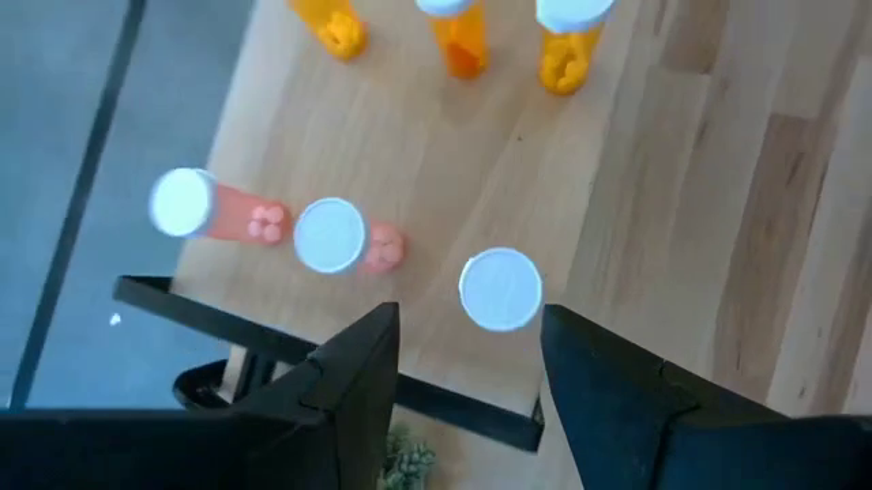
If the photo is cropped starting at the lower edge, would the orange medicine bottle at <346, 26> be removed before the white cap at <500, 281>? no
From the camera's view, which side of the orange medicine bottle at <346, 26> should you push, left or right, to slide it away from the white cap at <500, 281>? right
Turning the photo 90 degrees so its left edge becomes the bottom, would the orange medicine bottle at <346, 26> be below or above the gripper? below
